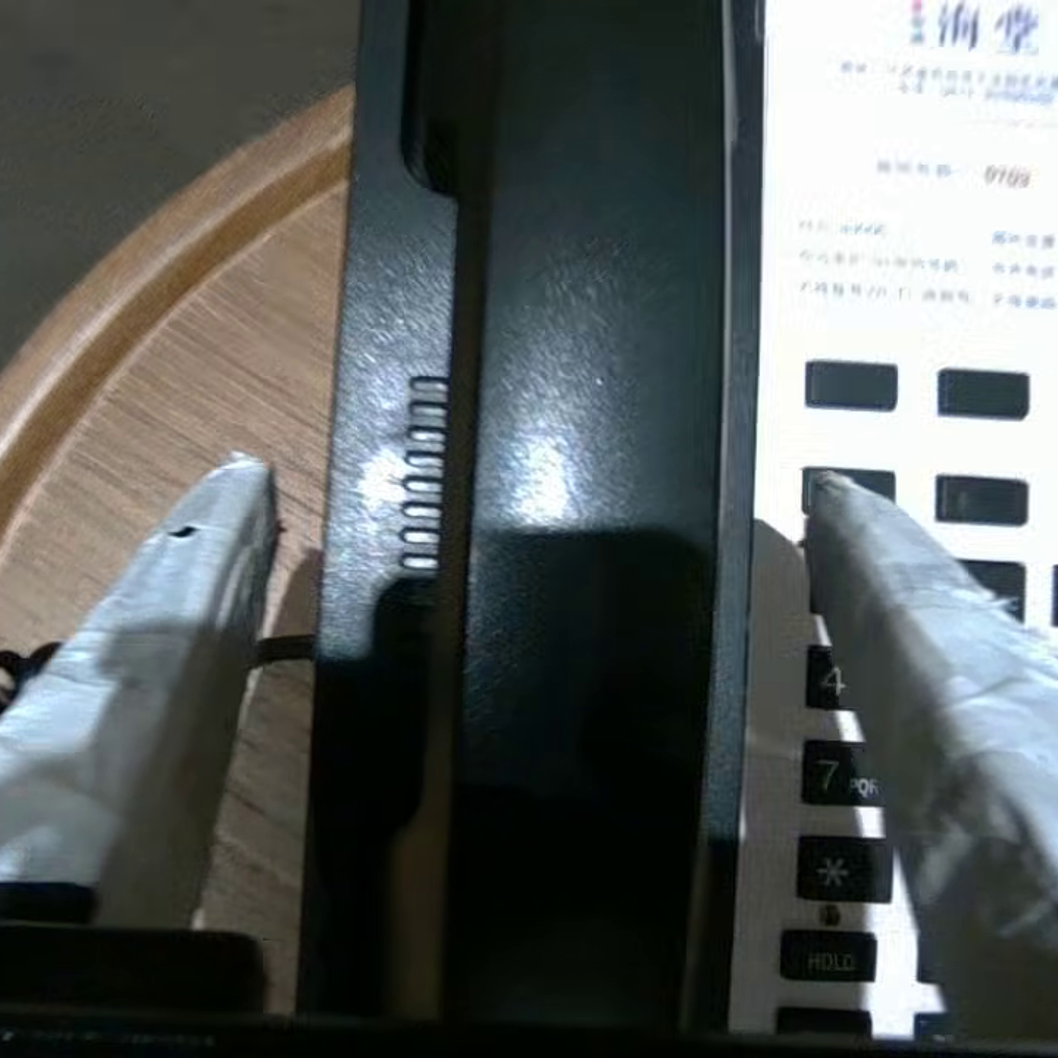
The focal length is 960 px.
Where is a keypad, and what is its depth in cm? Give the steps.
Location: (980, 501)
Edges: (936, 501), (1027, 501)
Apparent span = 1027 - 936 = 91 px
Actual span ~ 1.5 cm
Depth = focal length * actual span / apparent span = 960 * 1.5 / 91 = 15.8 cm
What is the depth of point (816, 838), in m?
0.160
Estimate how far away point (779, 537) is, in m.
0.163
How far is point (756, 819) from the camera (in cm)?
16.1
